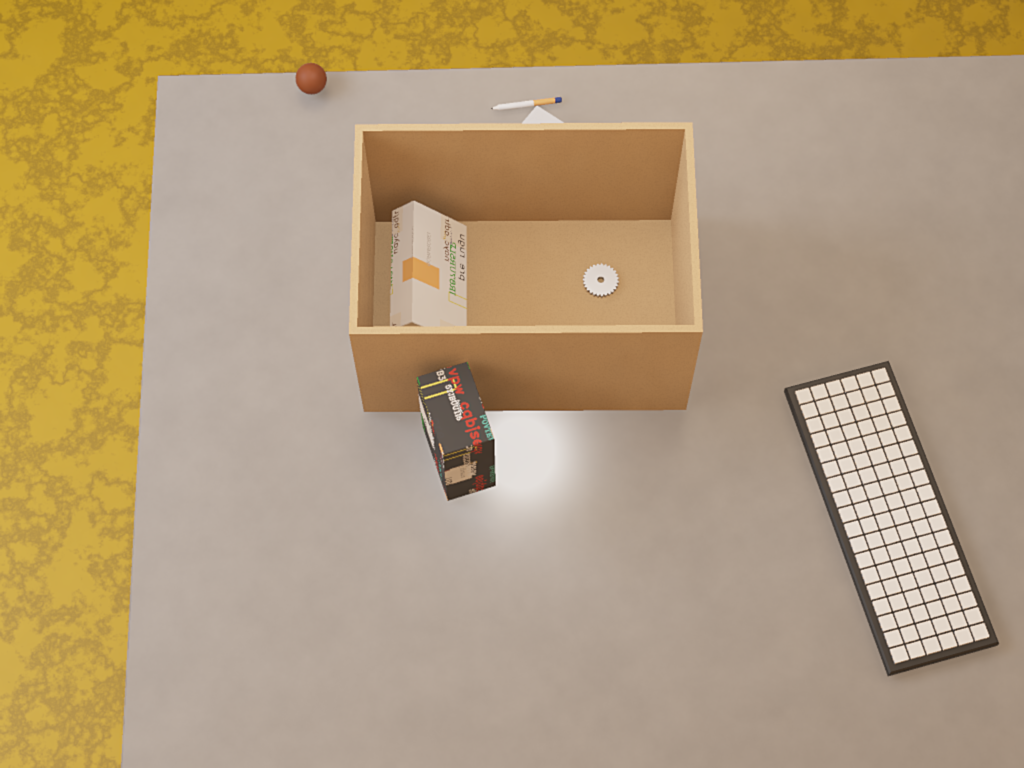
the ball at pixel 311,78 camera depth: 2.40 meters
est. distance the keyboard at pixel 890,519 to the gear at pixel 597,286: 0.44 meters
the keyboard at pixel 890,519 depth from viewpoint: 2.19 meters
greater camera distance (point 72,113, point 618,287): Point 72,113
